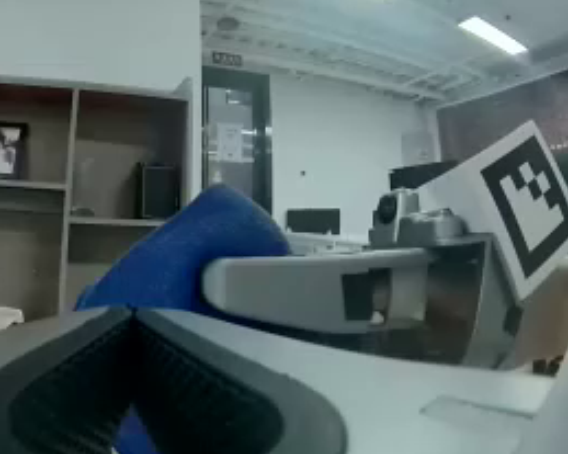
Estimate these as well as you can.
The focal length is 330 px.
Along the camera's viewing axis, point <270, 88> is 397 centimetres out.
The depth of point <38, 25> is 58 centimetres.
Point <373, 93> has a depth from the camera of 500 centimetres.
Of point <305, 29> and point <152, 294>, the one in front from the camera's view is point <152, 294>.
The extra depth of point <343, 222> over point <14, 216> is 402 centimetres.
